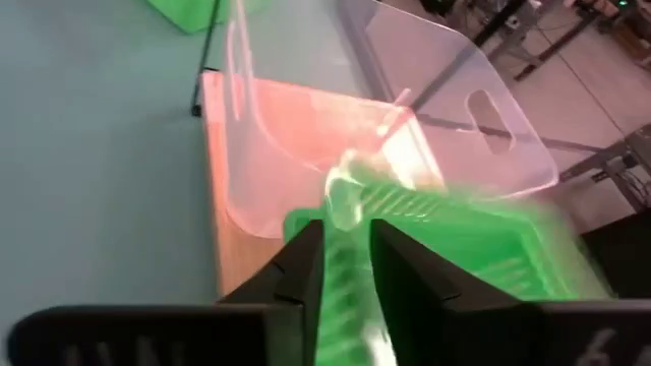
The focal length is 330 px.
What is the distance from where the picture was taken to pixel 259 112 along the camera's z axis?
0.229 meters

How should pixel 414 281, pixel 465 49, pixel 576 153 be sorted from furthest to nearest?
1. pixel 576 153
2. pixel 465 49
3. pixel 414 281

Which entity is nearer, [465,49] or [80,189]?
[80,189]

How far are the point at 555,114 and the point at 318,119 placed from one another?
307.5 cm

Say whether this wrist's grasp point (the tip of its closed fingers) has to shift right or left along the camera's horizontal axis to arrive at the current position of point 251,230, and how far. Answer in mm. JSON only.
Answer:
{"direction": "left", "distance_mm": 50}

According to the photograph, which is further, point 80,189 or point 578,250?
point 578,250

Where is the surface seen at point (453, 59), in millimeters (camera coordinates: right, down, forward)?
(104, -99, 264)

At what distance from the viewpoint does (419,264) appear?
74 mm

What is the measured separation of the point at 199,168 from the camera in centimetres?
23.5

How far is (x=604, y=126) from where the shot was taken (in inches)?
114.40

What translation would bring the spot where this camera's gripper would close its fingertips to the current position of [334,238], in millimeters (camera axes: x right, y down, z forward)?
(-7, 0, 0)

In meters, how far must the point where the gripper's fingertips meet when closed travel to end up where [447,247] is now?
0.076

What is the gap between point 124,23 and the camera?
0.271 meters

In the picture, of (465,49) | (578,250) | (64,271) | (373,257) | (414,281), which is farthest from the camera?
(578,250)

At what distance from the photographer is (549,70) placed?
3104mm

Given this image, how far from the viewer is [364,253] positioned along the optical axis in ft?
0.360

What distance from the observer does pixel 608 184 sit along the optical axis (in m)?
2.487

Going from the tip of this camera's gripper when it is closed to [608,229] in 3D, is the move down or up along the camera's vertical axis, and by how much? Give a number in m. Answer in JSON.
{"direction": "down", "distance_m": 0.255}

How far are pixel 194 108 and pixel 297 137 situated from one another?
0.292ft

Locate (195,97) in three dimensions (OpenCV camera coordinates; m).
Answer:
(-0.100, -0.067, 0.259)

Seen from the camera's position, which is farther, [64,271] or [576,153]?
[576,153]

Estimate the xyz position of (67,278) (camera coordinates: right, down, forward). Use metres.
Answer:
(-0.131, 0.049, 0.167)

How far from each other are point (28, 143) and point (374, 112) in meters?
0.241

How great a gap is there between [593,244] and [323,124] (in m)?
2.396

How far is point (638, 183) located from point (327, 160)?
9.601ft

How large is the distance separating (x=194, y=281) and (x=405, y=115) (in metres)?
0.222

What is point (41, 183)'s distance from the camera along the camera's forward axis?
0.184 metres
